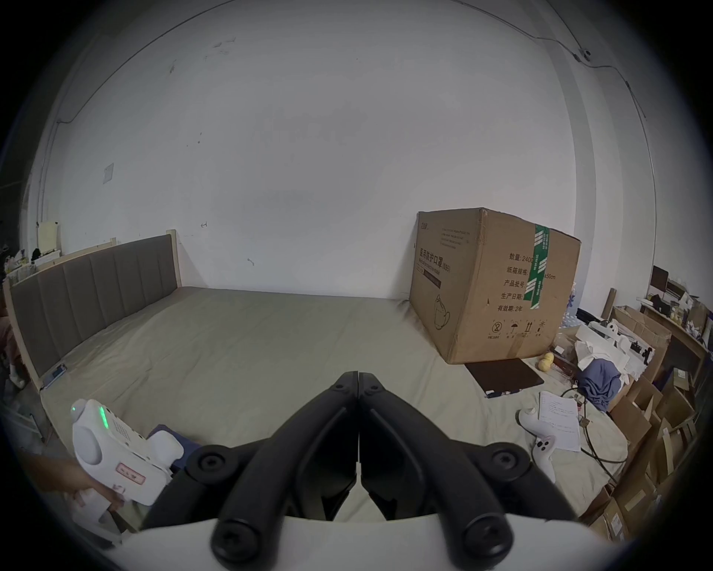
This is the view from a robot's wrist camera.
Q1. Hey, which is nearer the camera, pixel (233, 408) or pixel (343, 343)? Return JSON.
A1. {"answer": "pixel (233, 408)"}

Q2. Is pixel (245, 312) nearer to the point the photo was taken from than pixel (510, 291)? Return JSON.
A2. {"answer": false}

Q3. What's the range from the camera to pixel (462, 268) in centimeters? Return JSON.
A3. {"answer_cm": 60.4}

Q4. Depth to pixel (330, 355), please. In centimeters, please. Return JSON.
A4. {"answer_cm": 64.8}

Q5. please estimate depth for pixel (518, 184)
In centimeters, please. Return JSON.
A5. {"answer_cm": 99.0}

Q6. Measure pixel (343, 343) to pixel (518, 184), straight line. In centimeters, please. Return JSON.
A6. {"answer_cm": 140.6}

